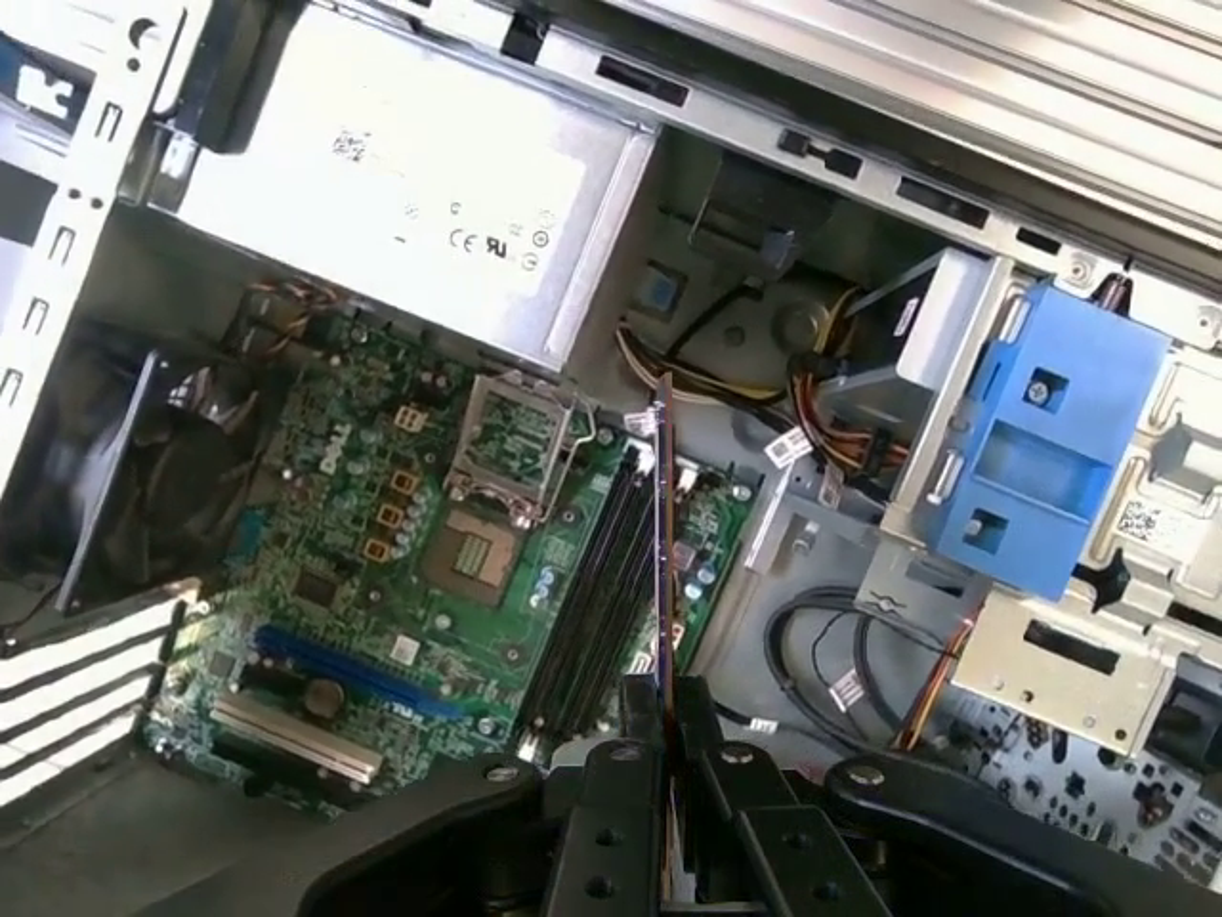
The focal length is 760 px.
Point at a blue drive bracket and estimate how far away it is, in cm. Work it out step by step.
Pixel: (1058, 392)
Edges: (981, 571), (1096, 306)
Size in the image = √((1096 − 981)² + (571 − 306)²) = 289 px
Physical size ≈ 8.0 cm
Depth = focal length × physical size ÷ size in the image = 760 × 8.0 ÷ 289 = 21.0 cm
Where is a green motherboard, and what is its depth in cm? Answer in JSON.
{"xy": [384, 606], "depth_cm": 37.8}
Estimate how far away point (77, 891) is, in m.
0.295
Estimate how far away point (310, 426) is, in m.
0.376
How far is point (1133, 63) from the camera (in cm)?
19.7
